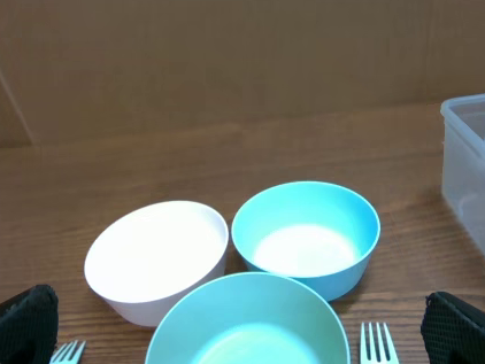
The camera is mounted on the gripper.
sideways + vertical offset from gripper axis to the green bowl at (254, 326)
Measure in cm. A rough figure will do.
right: 1 centimeter, down: 15 centimeters
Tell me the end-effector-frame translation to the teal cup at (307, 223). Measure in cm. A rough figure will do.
right: 6 centimeters, then down: 14 centimeters, then forward: 24 centimeters
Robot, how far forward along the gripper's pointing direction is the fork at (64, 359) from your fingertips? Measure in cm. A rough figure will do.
approximately 11 centimeters
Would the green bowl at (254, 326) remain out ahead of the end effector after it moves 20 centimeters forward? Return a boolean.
false
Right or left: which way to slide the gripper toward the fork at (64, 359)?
left
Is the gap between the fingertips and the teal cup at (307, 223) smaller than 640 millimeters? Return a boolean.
true
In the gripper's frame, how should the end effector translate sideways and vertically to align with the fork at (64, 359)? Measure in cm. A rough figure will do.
left: 13 centimeters, then down: 17 centimeters
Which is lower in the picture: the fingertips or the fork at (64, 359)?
the fork at (64, 359)
